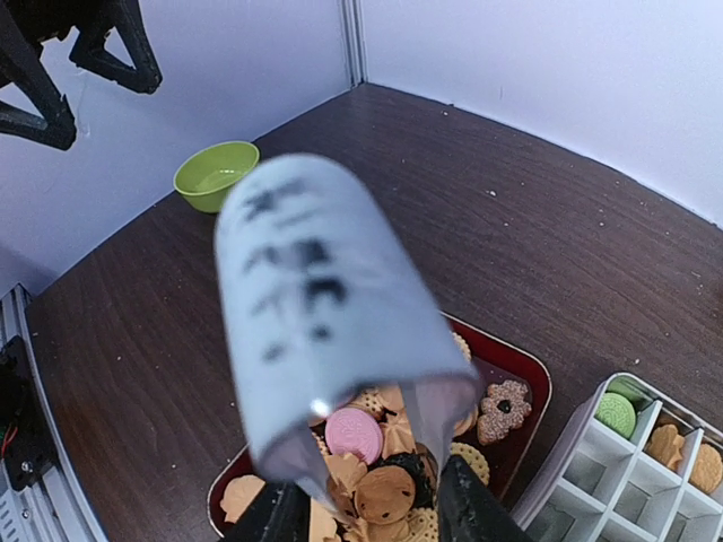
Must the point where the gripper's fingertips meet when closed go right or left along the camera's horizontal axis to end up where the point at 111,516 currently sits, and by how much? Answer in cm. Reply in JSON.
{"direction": "left", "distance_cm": 21.2}

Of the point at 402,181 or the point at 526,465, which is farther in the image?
the point at 402,181

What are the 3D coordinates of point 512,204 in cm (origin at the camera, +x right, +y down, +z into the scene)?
(16.8, -7.3, 42.0)

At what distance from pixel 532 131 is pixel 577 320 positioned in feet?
1.190

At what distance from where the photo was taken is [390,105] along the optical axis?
60.9 centimetres

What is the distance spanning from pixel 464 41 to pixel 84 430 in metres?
0.715

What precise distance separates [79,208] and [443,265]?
1.654ft

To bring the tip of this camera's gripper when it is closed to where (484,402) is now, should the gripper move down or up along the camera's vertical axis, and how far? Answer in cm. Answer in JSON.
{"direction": "down", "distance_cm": 4.5}

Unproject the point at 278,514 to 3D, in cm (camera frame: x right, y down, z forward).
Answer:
(-1.7, 4.8, 6.3)

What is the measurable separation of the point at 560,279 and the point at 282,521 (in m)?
0.353

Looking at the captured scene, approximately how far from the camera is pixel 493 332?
31.5 centimetres

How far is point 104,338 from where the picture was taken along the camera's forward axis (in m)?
0.339

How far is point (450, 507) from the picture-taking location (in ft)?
0.220

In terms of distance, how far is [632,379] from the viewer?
0.215 m

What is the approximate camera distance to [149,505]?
230 millimetres

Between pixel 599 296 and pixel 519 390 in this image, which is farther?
pixel 599 296

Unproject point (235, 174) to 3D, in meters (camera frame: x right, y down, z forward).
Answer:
(-0.175, -0.124, 0.479)

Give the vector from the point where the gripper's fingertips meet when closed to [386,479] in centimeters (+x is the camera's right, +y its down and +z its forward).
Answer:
(1.1, 7.9, 12.5)

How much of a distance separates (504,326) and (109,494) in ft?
1.229

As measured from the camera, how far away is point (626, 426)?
213mm

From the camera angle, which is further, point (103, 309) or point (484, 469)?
point (103, 309)

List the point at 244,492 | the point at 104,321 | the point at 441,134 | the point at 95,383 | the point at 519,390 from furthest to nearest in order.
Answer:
1. the point at 441,134
2. the point at 104,321
3. the point at 95,383
4. the point at 519,390
5. the point at 244,492

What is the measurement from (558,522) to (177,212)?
1.731 feet

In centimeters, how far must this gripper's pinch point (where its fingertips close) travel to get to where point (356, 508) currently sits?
14.6

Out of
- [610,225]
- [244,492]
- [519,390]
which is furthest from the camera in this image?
[610,225]

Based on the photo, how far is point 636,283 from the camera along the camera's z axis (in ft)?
1.087

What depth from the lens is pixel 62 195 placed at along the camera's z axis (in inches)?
16.35
